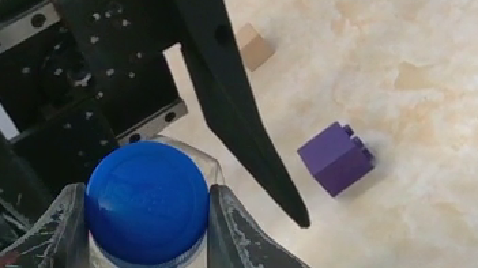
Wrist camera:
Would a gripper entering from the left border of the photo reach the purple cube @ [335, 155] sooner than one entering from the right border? no
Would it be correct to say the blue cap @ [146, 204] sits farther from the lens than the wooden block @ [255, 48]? no
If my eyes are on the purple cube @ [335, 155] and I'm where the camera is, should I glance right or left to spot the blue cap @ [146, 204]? left
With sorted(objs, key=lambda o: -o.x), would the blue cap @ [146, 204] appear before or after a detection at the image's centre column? after
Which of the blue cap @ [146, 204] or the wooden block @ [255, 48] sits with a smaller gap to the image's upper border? the wooden block
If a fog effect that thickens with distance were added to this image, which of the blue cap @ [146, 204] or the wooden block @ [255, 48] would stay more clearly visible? the blue cap
